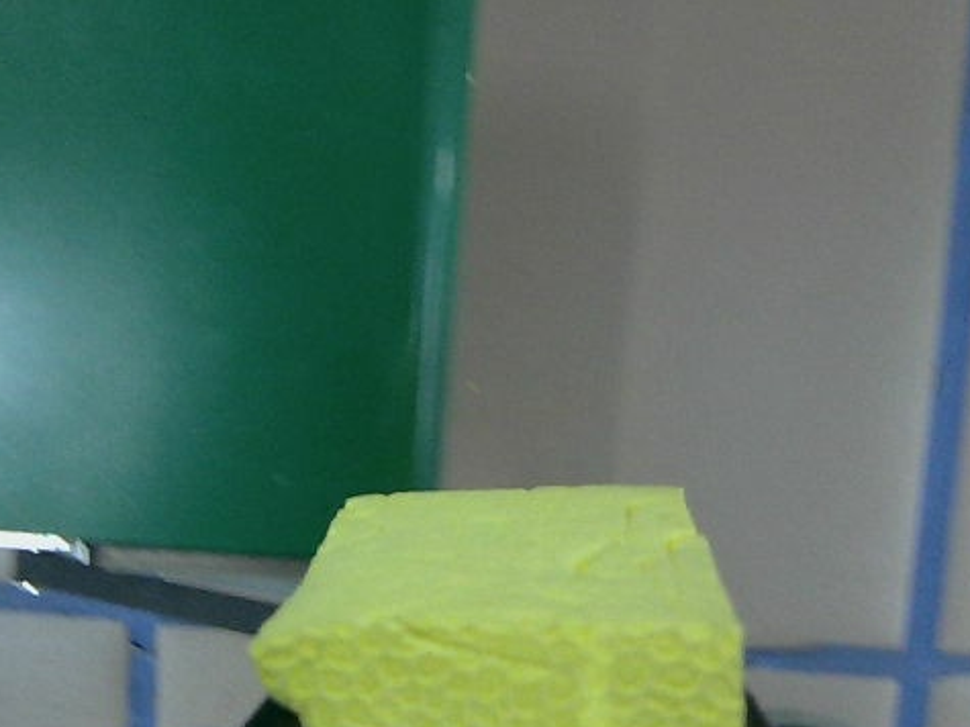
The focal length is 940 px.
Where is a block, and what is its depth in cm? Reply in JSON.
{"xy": [503, 650], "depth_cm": 12.1}
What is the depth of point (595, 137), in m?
0.278
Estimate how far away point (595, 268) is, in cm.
28.1
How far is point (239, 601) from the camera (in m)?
0.307
